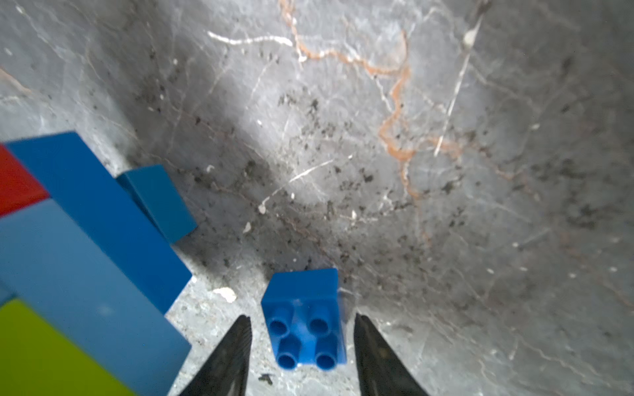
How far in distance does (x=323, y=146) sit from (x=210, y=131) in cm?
4.8

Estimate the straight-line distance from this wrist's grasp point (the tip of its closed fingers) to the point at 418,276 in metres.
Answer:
0.052

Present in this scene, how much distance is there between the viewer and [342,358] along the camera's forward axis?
0.296 feet

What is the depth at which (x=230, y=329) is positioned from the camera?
0.083 m

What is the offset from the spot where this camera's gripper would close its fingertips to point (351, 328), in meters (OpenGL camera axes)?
(0.022, -0.010, -0.015)

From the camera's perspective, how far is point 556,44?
2.72 inches

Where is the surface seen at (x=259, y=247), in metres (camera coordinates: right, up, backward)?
(-0.022, -0.022, -0.106)

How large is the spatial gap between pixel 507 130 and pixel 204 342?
6.76 inches

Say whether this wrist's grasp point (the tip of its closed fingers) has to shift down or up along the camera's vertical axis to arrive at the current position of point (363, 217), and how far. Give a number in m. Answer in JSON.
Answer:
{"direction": "up", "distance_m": 0.043}

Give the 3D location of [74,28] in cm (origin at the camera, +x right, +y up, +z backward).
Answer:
(-9.5, 6.6, -9.2)

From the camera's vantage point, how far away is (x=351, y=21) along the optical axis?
0.076 meters

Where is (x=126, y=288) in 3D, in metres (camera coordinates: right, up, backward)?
(-0.058, -0.027, -0.072)

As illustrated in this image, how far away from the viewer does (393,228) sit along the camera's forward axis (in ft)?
0.306

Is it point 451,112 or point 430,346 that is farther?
point 430,346

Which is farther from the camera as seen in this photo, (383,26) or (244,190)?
(244,190)

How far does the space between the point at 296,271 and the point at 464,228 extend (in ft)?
0.240

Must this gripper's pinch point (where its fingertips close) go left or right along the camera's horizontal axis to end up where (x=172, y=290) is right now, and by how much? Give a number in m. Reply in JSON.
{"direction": "left", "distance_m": 0.052}

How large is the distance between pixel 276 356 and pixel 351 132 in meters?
0.089

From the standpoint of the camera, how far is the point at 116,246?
7.4 centimetres

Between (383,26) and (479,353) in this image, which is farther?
(479,353)

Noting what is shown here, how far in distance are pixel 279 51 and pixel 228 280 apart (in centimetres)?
10.0

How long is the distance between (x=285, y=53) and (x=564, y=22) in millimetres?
87

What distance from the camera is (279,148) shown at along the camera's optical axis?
9.2 centimetres

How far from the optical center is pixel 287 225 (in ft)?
0.330

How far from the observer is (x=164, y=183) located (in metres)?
0.100
